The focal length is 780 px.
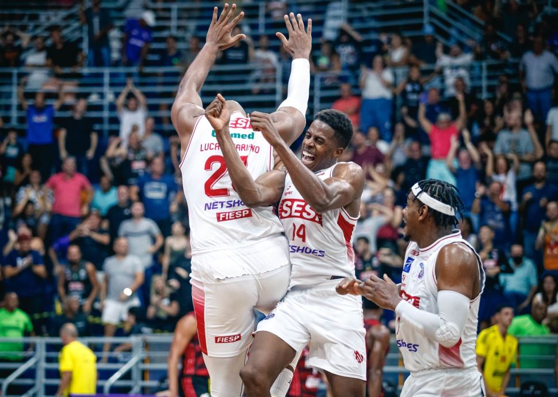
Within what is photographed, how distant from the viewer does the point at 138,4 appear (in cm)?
2178

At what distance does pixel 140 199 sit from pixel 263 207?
10.3 m

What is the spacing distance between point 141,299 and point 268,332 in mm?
9160

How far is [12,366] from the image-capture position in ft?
43.2

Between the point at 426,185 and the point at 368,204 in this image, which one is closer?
the point at 426,185

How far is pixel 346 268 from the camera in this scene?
630 centimetres

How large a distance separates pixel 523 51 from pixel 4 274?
1166 cm

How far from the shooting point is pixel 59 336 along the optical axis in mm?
13852

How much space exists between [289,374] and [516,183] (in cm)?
989

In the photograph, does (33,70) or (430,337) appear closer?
(430,337)

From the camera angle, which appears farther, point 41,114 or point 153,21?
point 153,21

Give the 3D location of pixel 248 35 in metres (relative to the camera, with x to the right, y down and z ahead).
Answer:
(-0.80, -4.25, 20.27)

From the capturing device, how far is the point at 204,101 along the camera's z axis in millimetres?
19344

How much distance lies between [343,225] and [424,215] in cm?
81

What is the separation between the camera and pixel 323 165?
6.47m

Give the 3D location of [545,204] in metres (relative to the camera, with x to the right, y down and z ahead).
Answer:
(4.75, 0.10, 13.81)

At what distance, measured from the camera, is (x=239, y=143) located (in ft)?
20.2

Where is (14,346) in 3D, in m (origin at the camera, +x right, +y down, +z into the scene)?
(-4.75, 2.65, 13.91)

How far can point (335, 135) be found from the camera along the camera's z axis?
6344 mm

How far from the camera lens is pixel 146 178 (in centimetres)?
1622

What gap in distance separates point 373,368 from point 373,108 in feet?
26.5

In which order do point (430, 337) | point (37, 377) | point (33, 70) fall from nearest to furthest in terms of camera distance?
point (430, 337)
point (37, 377)
point (33, 70)

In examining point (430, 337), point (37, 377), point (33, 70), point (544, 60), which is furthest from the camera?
point (33, 70)
